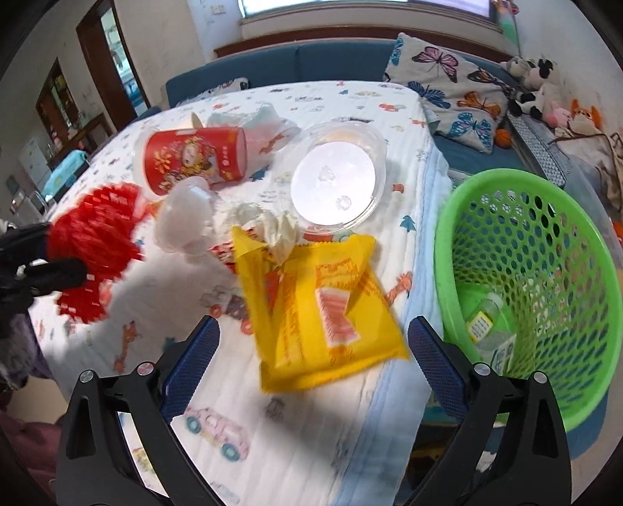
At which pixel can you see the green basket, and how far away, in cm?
(506, 206), 21.8 cm

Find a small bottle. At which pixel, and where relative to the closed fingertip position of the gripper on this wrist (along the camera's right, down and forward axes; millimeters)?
(487, 311), offset (270, 59, 165)

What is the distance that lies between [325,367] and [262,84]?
144.8 cm

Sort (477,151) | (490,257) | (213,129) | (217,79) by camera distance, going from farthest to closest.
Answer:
(217,79) > (477,151) > (490,257) > (213,129)

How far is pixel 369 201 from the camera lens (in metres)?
0.174

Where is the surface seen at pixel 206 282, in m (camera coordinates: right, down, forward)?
(-0.084, 0.025, 0.175)

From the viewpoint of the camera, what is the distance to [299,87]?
0.434 metres

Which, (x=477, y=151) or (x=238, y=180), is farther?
(x=477, y=151)

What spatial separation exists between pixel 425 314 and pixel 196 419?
165 mm

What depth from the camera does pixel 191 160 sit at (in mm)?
201

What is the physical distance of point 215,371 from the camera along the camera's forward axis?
134 millimetres

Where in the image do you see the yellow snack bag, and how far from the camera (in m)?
(312, 296), 0.126 m

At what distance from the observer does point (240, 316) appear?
15.5 cm

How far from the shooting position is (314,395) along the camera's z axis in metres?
0.120

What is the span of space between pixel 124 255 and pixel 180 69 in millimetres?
1939

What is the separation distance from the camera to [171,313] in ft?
0.532

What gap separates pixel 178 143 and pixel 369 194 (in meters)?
0.189

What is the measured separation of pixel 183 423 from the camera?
4.41 inches

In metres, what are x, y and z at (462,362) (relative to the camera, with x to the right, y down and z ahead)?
(0.055, 0.041, 0.069)

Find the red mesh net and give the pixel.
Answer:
[94,241]

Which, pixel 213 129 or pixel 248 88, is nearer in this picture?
pixel 213 129
